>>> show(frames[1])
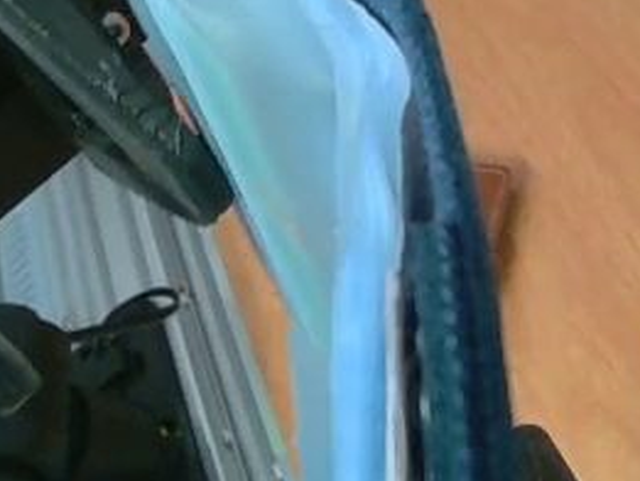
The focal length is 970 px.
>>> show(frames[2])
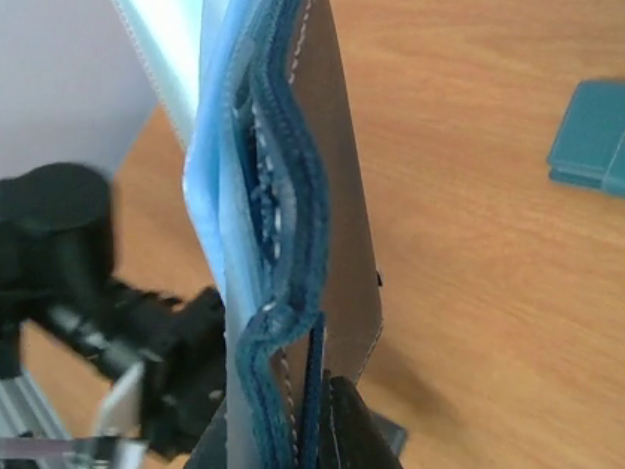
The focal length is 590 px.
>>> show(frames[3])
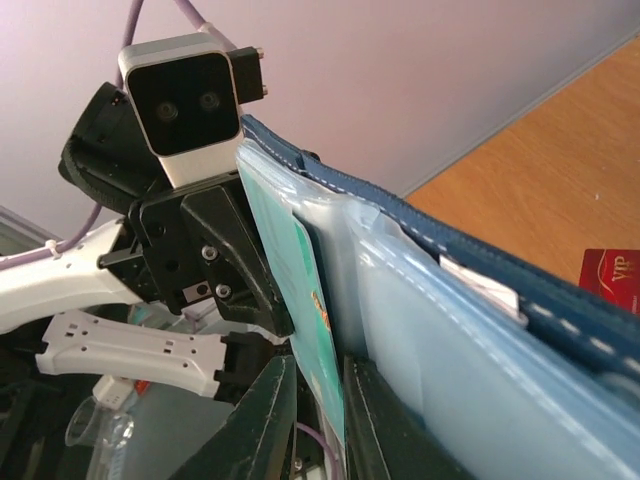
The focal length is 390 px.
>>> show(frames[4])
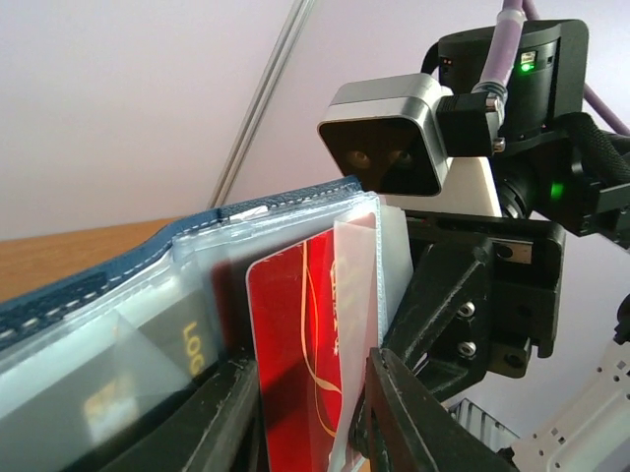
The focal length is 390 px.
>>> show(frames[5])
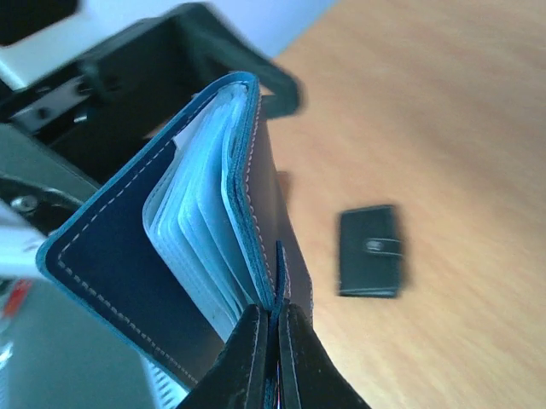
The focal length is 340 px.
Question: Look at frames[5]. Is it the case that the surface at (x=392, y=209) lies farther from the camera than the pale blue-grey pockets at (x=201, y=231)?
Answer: Yes.

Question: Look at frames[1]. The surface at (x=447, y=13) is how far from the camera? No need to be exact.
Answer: I'd estimate 0.55 metres.

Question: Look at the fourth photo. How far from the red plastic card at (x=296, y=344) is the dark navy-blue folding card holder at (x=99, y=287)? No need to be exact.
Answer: It comes to 0.05 metres.

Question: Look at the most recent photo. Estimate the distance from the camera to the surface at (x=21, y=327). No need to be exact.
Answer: About 0.70 metres.

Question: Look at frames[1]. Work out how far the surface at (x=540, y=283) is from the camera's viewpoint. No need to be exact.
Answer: About 0.45 metres from the camera.

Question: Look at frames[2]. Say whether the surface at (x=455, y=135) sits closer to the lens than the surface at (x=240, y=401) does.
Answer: No.

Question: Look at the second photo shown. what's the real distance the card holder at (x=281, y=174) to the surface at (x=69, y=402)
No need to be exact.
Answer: About 0.66 metres apart.

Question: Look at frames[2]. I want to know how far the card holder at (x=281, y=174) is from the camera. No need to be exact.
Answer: Depth: 0.07 metres.

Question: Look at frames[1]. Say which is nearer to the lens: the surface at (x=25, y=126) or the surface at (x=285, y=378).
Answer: It's the surface at (x=25, y=126).

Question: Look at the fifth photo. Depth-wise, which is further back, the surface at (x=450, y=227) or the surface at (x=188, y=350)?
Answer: That's the surface at (x=450, y=227).

